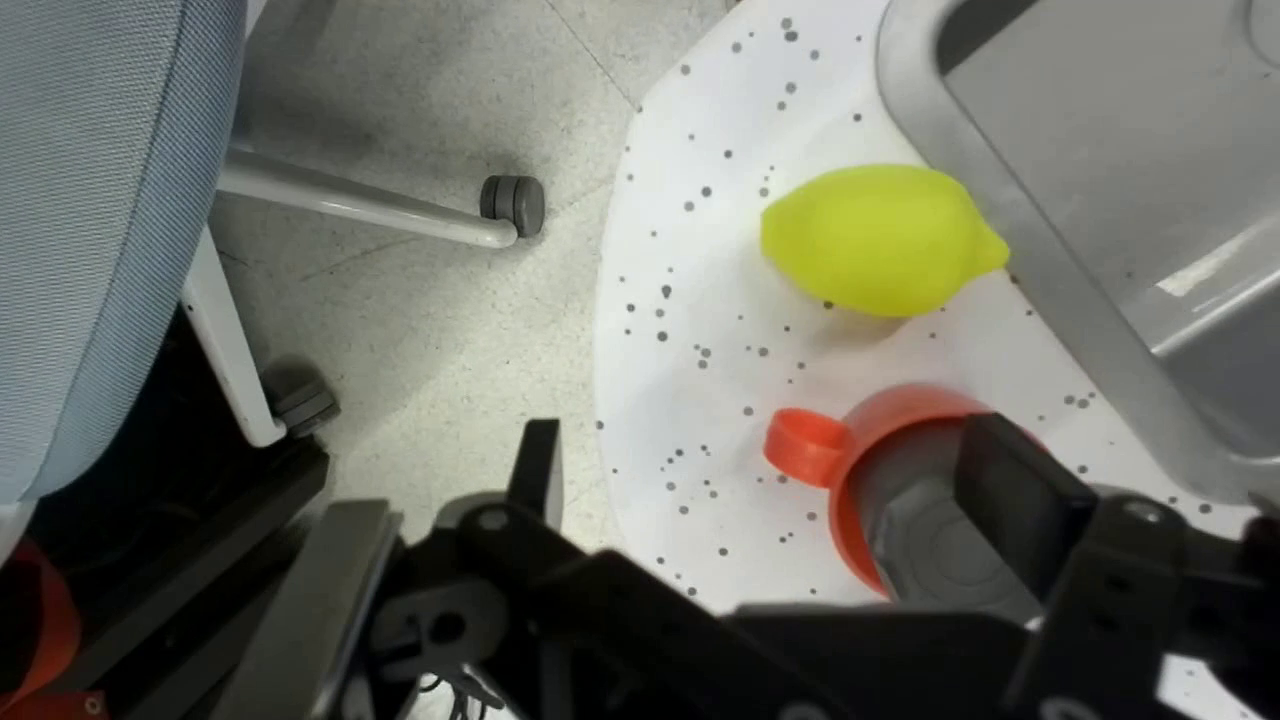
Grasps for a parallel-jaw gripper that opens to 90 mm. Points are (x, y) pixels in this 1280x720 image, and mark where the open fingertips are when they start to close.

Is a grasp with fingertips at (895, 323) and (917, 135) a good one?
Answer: Yes

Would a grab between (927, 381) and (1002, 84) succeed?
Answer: No

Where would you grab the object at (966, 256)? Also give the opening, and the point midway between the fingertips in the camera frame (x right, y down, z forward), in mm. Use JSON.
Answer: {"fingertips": [[860, 335], [884, 119]], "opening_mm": 59, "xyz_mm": [64, -35, 201]}

